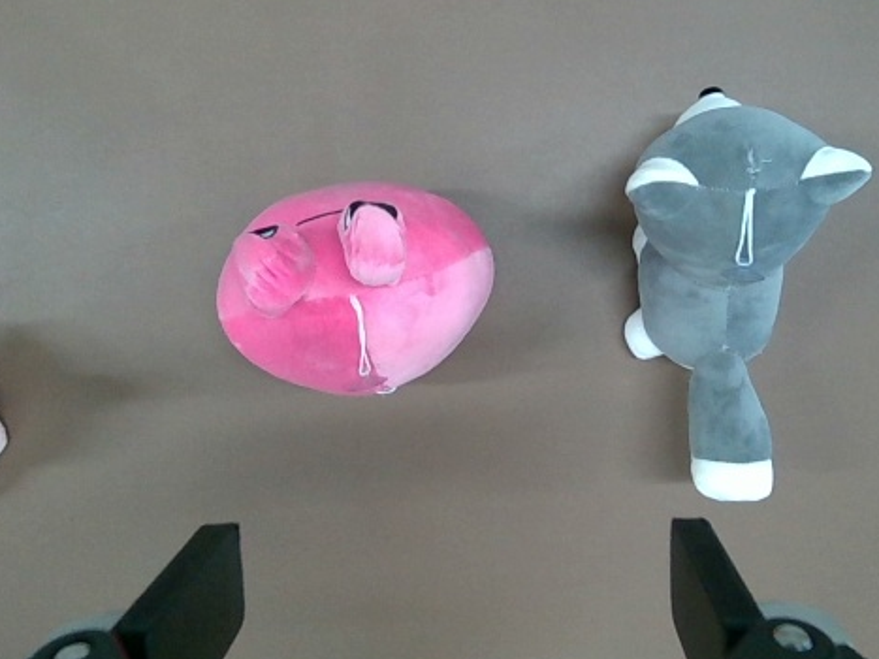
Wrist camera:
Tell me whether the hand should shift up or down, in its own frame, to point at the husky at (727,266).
Up.

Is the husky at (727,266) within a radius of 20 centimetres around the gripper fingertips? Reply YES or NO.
NO.

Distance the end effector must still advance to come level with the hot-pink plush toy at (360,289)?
0.272 metres.

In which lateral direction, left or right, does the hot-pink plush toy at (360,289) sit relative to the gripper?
Left.

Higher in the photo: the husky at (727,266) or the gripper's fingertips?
The husky at (727,266).

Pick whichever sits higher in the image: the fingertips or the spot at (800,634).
The fingertips.

